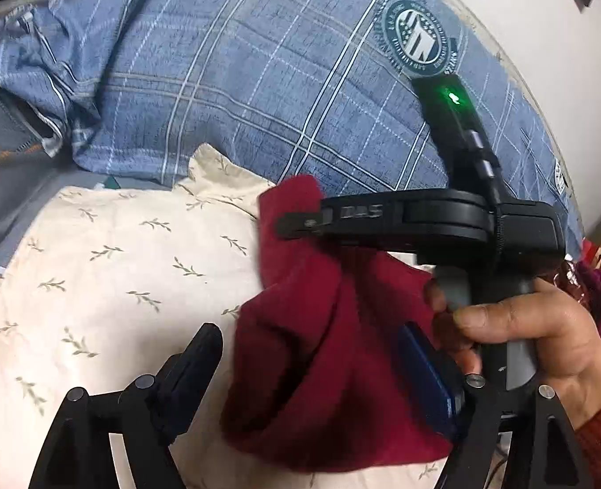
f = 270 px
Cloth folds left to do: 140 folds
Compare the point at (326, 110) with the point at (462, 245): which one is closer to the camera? point at (462, 245)
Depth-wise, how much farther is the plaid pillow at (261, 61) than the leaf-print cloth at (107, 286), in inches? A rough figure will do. 4
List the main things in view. Plaid fabric, printed cloth, maroon cloth, black device, hand
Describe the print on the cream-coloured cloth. Small scattered leafy sprigs
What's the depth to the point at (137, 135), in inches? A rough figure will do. 9
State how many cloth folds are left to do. There are 140 folds left to do.
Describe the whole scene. A hand at the right holds a black device with a small green light in front of a bunched maroon cloth. The maroon cloth rests on a cream fabric with a leafy print, and a large blue plaid surface with a round emblem is behind it. Dark gripper fingers reach in from the bottom of the view.
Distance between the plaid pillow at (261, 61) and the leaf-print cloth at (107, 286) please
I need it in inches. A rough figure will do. 10
